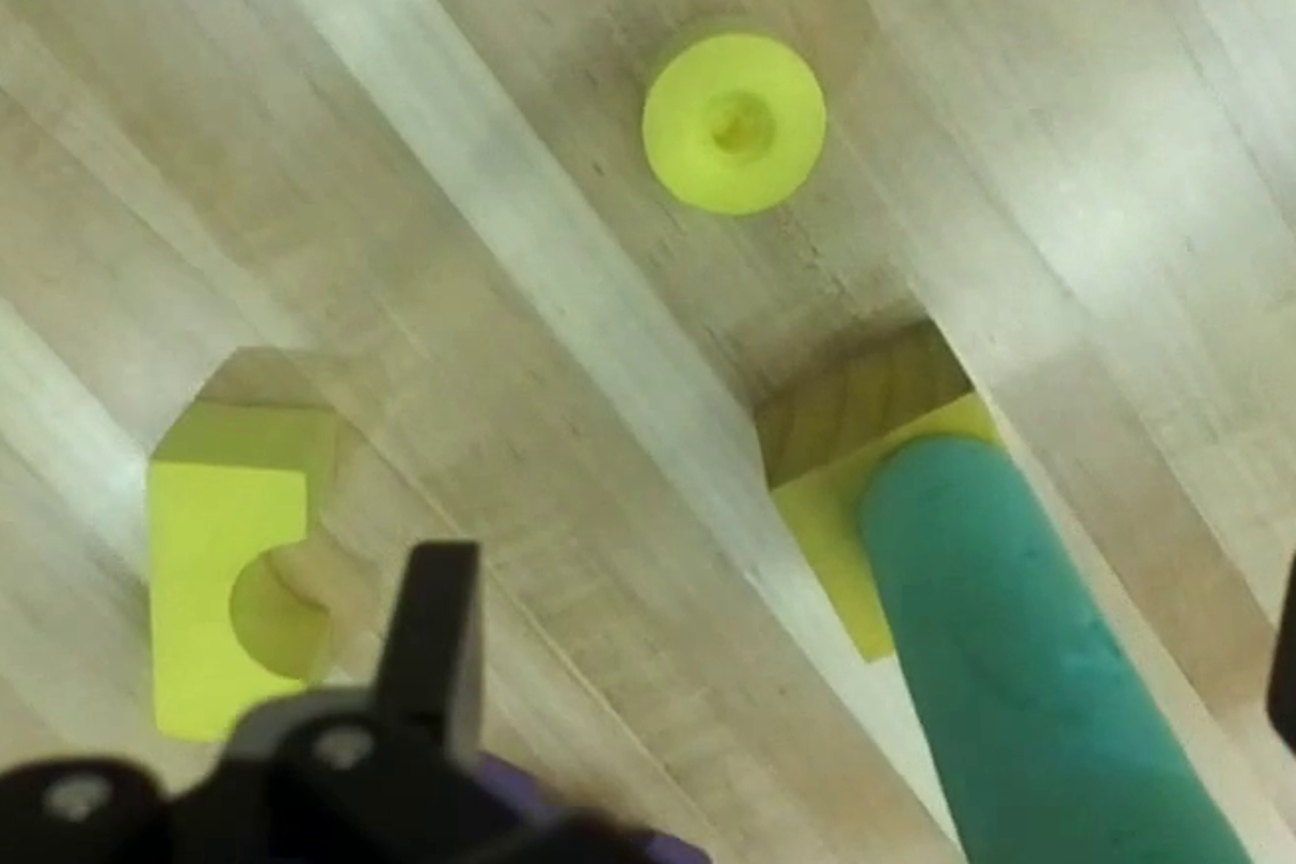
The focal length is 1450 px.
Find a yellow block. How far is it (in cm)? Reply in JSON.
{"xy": [894, 399], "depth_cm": 32.6}
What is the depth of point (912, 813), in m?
0.412
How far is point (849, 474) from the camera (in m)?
0.316
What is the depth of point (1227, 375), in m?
0.359
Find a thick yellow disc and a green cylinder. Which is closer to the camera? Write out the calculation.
Thick yellow disc: pixel (736, 108), depth: about 30.5 cm
Green cylinder: pixel (1096, 835), depth: about 19.8 cm
Compare the depths: 19.8 < 30.5
Closer to the camera: green cylinder
